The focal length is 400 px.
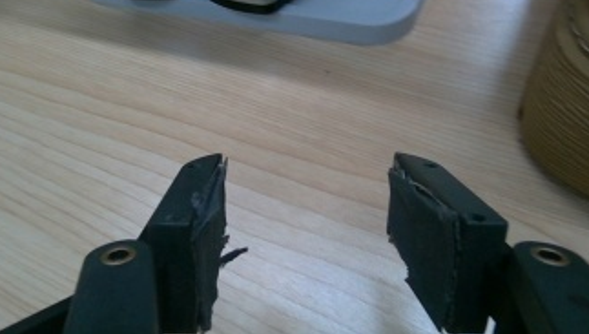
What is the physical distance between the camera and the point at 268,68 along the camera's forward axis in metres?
0.210

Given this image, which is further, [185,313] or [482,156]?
[482,156]

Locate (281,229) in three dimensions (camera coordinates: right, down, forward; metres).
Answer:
(-0.005, 0.024, 0.155)

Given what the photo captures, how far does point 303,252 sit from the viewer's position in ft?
0.487

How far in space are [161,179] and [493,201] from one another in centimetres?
13.6

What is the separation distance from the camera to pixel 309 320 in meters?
0.134

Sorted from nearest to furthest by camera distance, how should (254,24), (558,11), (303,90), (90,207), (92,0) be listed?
(558,11) → (90,207) → (303,90) → (254,24) → (92,0)

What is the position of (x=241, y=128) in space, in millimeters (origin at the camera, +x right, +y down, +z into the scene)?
(-25, -18, 188)

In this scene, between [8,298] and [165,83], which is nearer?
[8,298]

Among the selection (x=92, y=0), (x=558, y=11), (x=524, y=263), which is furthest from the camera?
(x=92, y=0)

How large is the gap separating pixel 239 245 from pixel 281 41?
0.123 metres

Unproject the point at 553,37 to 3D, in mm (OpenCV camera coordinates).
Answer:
(91, -46, 142)

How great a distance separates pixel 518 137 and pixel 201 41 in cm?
17.3

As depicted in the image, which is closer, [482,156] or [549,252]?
[549,252]

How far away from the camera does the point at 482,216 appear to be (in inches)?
2.85

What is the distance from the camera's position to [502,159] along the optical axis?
160mm

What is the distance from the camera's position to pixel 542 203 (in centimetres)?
14.8

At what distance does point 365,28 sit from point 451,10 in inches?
2.06

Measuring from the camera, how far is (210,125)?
192 millimetres

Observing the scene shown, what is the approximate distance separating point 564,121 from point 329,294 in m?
0.098

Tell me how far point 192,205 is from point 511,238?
4.63 inches

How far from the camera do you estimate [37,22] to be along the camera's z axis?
0.896 ft

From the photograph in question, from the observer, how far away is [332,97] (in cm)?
19.2
